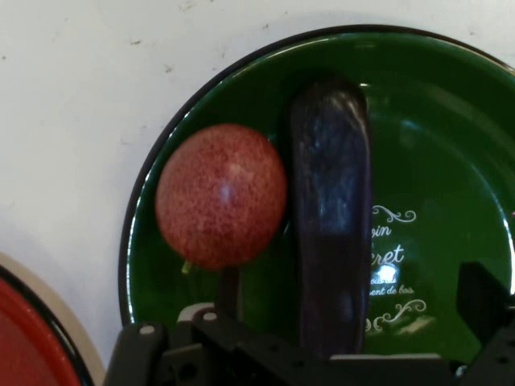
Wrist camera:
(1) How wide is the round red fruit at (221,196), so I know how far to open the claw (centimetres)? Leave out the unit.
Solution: 6.3
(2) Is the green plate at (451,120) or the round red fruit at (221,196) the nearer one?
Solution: round red fruit
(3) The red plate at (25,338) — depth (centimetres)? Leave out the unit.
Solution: 24.2
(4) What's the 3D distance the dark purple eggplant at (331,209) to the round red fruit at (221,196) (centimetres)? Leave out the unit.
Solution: 5.0
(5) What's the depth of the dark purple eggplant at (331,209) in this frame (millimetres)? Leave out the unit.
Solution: 213
